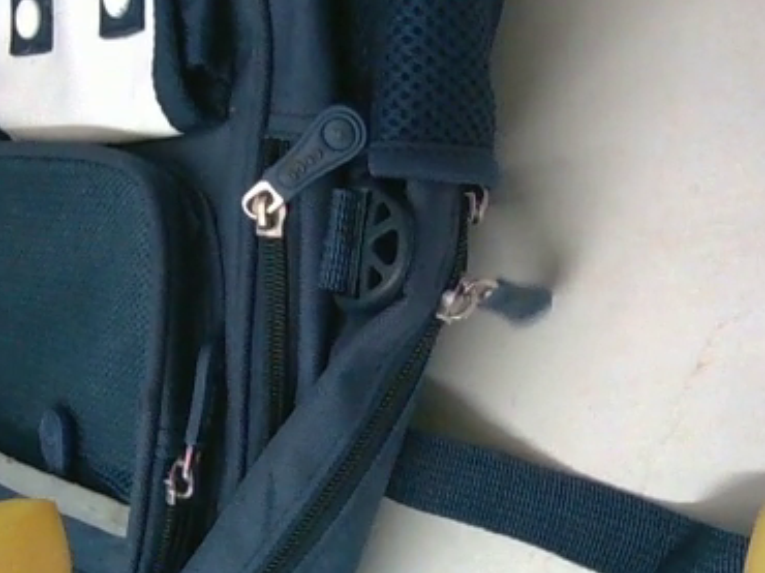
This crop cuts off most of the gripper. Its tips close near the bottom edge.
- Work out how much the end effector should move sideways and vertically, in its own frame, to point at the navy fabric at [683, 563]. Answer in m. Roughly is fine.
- Aligning the claw with the navy fabric at [683, 563] in the gripper frame takes 0.07 m to the right and 0.10 m down.
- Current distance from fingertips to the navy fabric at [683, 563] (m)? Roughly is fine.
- Looks like 0.15 m.
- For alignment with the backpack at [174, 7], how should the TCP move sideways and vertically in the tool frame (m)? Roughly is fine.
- Move 0.06 m to the left and 0.03 m up.
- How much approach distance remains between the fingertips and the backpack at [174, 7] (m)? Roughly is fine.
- 0.16 m more.
